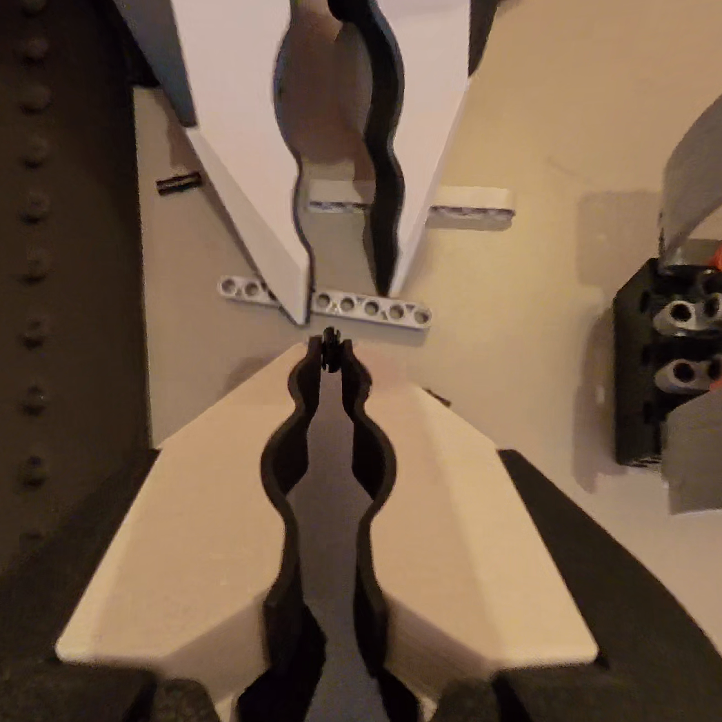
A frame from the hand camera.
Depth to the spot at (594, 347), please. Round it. Estimated at 18 cm.
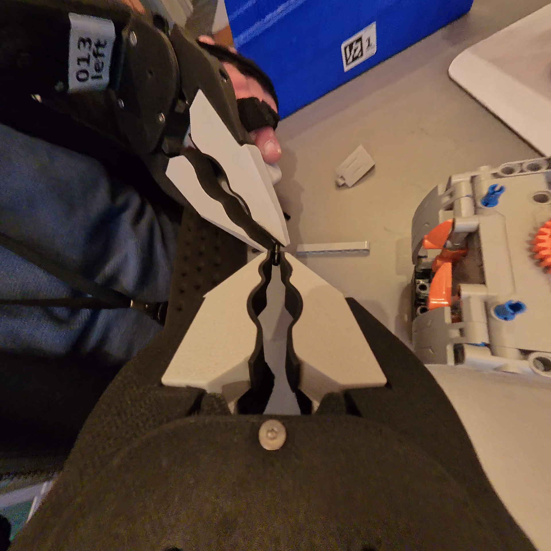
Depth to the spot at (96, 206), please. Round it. Estimated at 25 cm.
